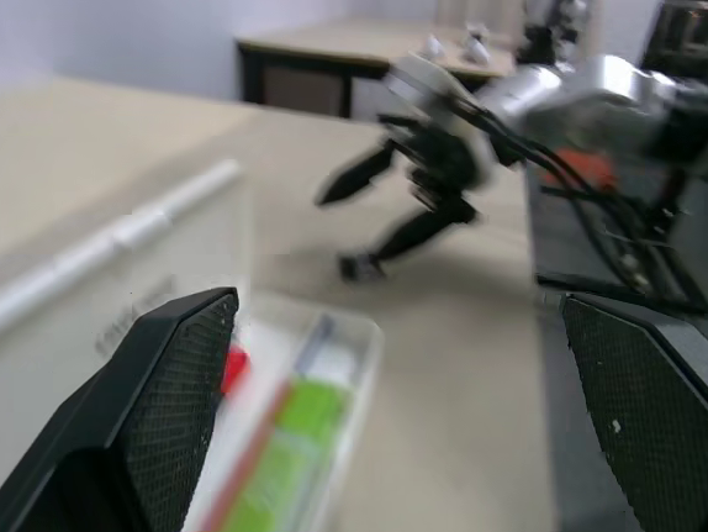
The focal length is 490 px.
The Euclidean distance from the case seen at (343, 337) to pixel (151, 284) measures 12.6 cm.
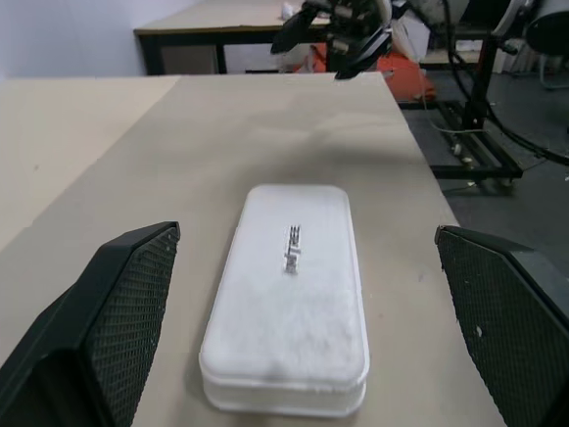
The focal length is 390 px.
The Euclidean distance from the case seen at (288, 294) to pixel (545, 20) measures 33.6 cm.
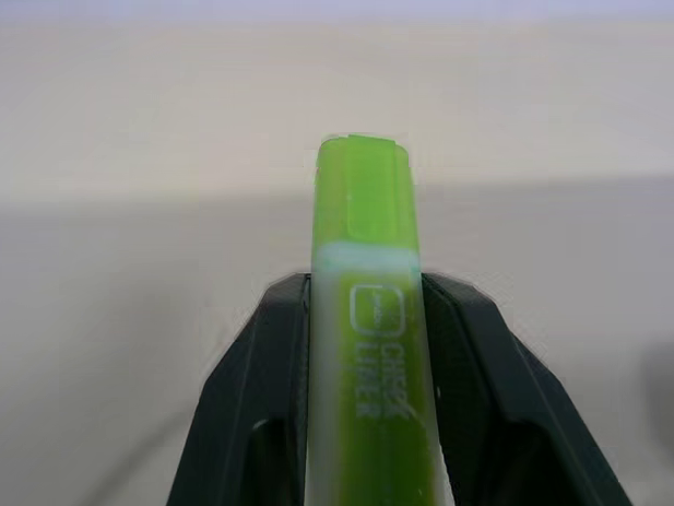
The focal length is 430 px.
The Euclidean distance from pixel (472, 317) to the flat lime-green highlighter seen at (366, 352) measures 2.0 cm.
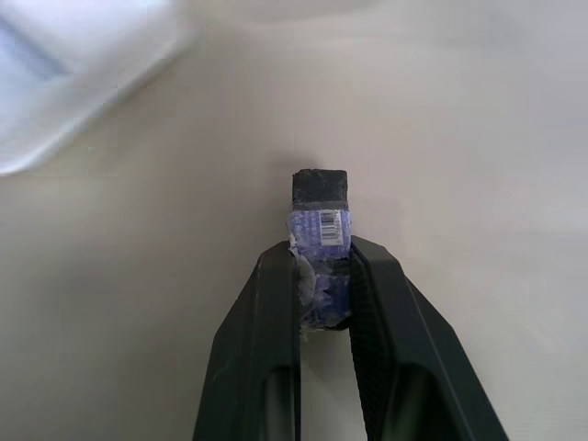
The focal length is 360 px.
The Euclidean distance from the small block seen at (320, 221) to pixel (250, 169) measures 3.3 cm.
